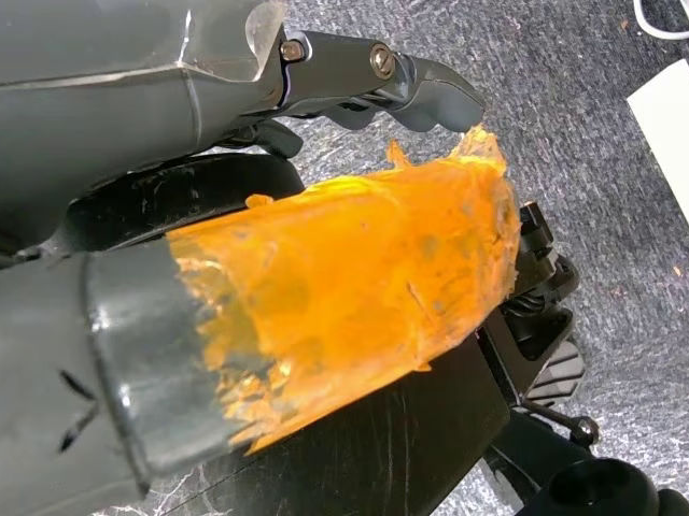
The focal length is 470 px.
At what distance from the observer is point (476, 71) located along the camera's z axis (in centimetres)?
50.5

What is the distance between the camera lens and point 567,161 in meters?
0.487

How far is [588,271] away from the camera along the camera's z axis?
49.5 centimetres

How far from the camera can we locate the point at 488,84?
1.648 feet

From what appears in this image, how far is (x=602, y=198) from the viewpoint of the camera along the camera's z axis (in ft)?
1.579
